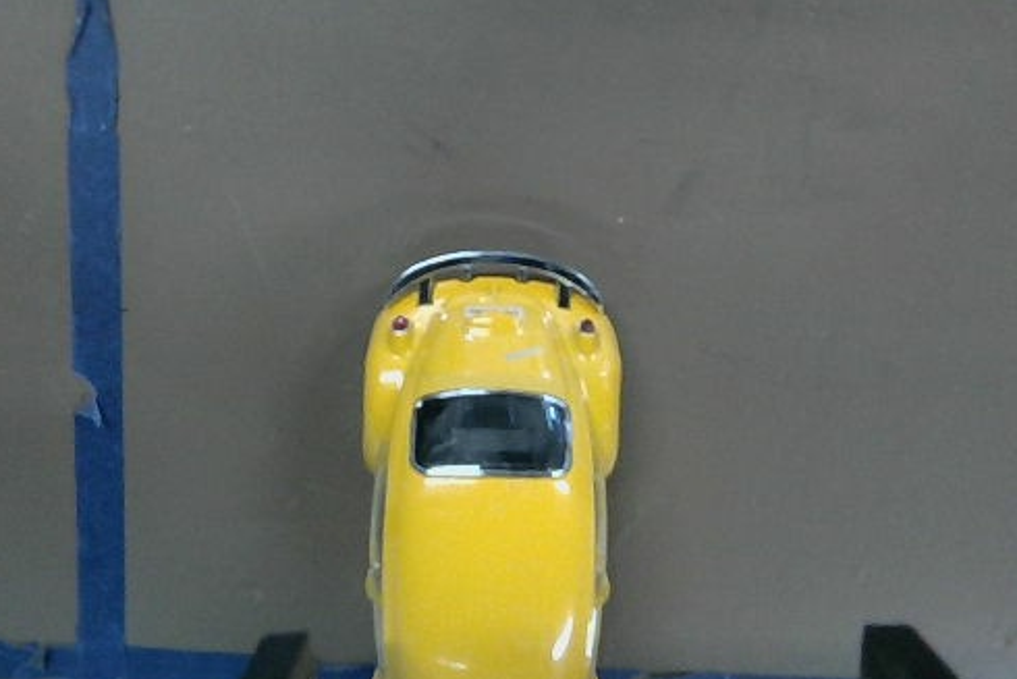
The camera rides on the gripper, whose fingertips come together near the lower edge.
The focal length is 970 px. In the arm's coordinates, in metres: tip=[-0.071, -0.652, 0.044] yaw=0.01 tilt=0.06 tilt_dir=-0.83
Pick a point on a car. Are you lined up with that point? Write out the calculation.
Car: at (495, 362)
Going straight down, the gripper lands at: (579, 651)
Gap right in the picture ≈ -0.014 m
Gap up in the picture ≈ 0.048 m
Picture right, in the arm's axes = (cos(yaw), sin(yaw)) = (cos(0.01), sin(0.01)) = (1.000, 0.010)
Picture up, in the arm's axes = (-sin(yaw), cos(yaw)) = (-0.010, 1.000)
Move = gap right * picture right + gap up * picture up = -0.014 * (1.000, 0.010) + 0.048 * (-0.010, 1.000) = (-0.014, 0.048) m
New position = tip + move = (-0.071, -0.652) + (-0.014, 0.048) = (-0.085, -0.604) m
Distance to move = sqrt((-0.014)^2 + 0.048^2) = 0.050 m
Lined up (within 0.02 m)? 0.050 >= 0.02, so no
